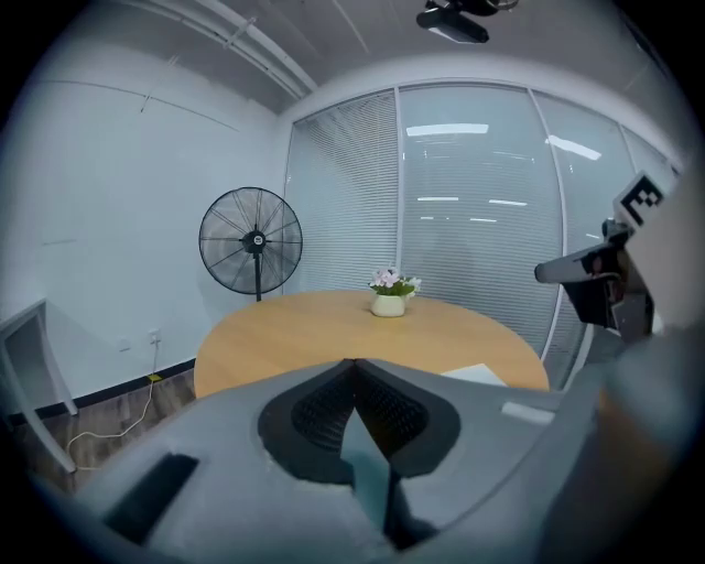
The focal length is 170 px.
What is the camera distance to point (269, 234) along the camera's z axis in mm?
1151

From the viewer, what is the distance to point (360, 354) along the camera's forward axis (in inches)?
13.39

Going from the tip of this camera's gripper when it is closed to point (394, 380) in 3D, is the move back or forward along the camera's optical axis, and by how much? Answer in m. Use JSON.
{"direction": "back", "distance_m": 0.043}

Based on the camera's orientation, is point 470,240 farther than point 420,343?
Yes

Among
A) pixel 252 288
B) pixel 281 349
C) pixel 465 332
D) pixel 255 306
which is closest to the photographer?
pixel 281 349

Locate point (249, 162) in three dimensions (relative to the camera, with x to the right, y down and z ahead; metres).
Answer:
(-0.941, -1.054, 1.189)

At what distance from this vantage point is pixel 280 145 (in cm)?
137.3

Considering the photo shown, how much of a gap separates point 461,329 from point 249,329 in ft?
2.07

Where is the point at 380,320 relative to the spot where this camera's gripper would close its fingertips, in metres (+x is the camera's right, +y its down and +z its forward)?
(0.085, 0.089, 0.440)

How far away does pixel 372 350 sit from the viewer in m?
0.35

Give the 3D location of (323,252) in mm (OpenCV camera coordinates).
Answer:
(-234, -199, 1288)

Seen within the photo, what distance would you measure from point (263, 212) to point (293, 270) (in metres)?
0.50

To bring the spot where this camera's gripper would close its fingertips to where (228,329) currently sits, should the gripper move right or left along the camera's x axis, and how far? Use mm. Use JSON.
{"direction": "left", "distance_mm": 351}

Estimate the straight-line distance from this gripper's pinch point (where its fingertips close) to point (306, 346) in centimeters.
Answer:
29.0

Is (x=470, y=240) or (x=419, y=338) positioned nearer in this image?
(x=419, y=338)

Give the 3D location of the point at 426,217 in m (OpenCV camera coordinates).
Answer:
(0.461, -0.379, 0.958)

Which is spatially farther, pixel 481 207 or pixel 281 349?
pixel 481 207

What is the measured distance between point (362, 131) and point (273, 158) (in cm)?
94.4

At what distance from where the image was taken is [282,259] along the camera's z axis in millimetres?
1241

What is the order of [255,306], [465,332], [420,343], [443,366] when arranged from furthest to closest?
[255,306], [465,332], [420,343], [443,366]

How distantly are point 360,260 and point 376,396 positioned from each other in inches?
43.75

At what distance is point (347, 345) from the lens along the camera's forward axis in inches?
14.76

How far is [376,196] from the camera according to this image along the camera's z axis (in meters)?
1.07

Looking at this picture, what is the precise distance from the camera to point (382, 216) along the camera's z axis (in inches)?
42.15

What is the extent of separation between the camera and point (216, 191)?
1014 mm

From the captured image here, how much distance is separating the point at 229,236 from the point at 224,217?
0.13 meters

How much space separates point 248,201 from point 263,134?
0.94 metres
